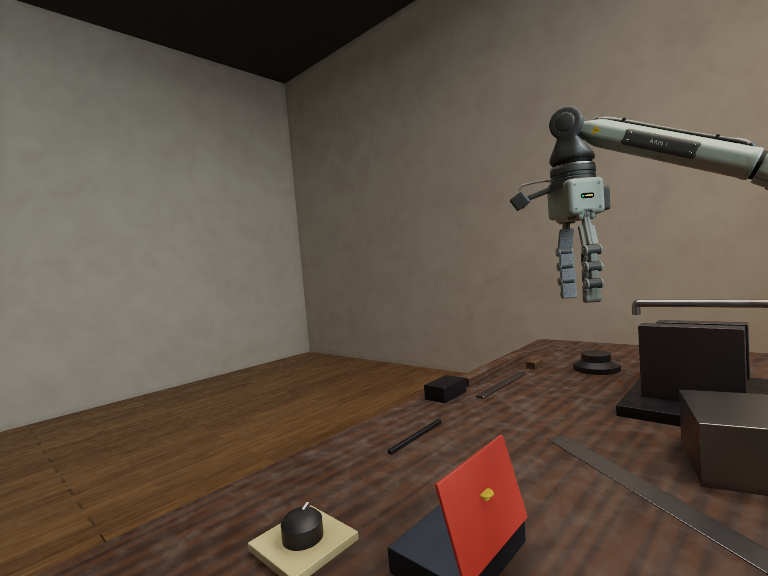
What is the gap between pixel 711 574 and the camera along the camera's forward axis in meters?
0.555

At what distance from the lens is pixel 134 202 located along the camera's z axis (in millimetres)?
4861

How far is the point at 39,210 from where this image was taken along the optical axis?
422.3cm

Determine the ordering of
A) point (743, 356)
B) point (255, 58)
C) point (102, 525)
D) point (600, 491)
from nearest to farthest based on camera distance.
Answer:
point (600, 491) < point (743, 356) < point (102, 525) < point (255, 58)

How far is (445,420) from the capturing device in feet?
3.813

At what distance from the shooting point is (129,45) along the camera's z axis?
4.859 meters

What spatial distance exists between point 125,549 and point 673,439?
44.81 inches

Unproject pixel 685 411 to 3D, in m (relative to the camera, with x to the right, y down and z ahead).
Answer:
(0.631, 0.259, 0.860)

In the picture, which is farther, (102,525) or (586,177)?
(102,525)

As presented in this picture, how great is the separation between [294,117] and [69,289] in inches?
151.13

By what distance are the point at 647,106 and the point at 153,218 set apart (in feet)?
17.196

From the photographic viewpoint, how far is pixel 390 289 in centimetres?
533.3

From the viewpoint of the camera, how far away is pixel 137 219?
4.881m

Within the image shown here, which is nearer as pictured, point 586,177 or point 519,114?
point 586,177

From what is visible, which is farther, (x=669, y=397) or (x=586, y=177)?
(x=669, y=397)

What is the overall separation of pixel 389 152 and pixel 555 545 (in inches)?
194.96

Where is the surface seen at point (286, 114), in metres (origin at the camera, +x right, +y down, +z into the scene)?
(-1.529, -2.722, 6.443)

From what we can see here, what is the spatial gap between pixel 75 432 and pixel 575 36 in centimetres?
571.8

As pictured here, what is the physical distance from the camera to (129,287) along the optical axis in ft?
15.761

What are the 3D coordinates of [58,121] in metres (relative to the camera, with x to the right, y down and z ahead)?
(-3.449, -1.764, 4.353)

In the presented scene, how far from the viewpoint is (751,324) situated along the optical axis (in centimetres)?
297.4

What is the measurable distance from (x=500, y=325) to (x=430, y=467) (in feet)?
11.807

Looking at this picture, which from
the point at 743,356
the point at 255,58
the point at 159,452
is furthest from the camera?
the point at 255,58
